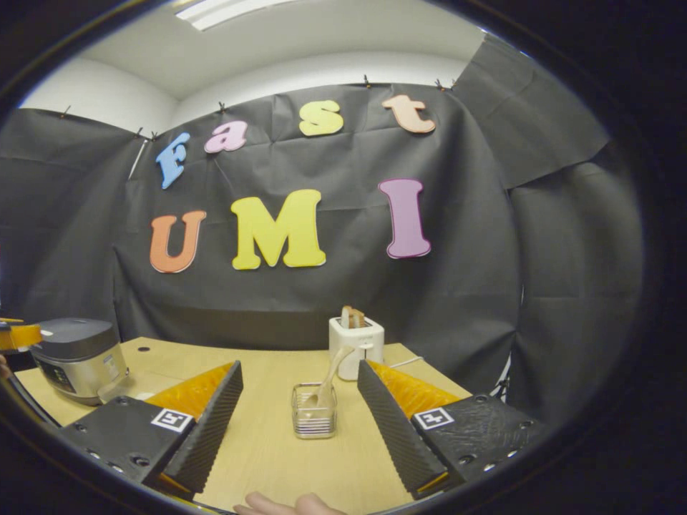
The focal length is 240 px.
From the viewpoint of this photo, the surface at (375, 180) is 32.6 inches away.
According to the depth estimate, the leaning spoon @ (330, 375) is 14.0 inches from the camera.
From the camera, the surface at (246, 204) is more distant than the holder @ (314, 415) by 22.5 inches.
